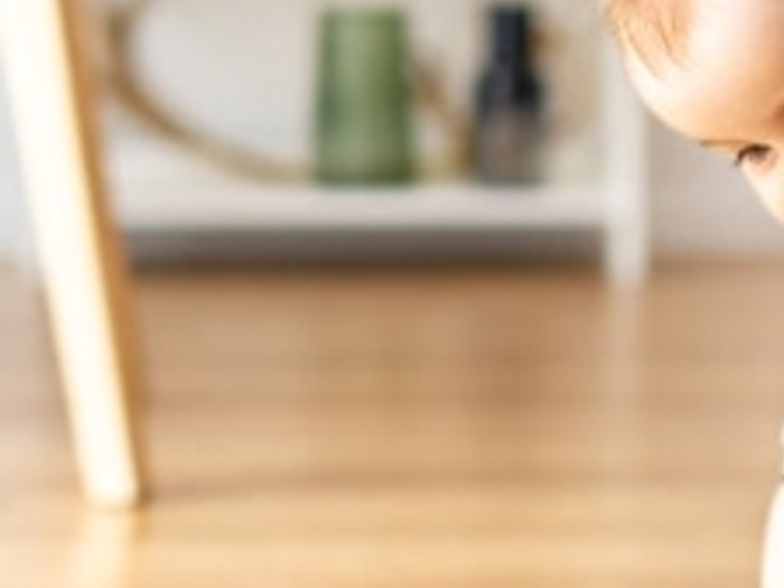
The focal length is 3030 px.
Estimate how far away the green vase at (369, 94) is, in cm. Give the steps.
Endpoints: (364, 6), (363, 184)
Real size ≈ 19.3 cm
Apparent size = √((364 − 363)² + (184 − 6)²) = 178 px
Depth = focal length × real size ÷ apparent size = 3030 × 19.3 ÷ 178 = 328.5 cm
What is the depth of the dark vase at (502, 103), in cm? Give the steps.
Endpoints: (514, 0), (504, 185)
Real size ≈ 20.5 cm
Apparent size = √((514 − 504)² + (185 − 0)²) = 185 px
Depth = focal length × real size ÷ apparent size = 3030 × 20.5 ÷ 185 = 335.8 cm
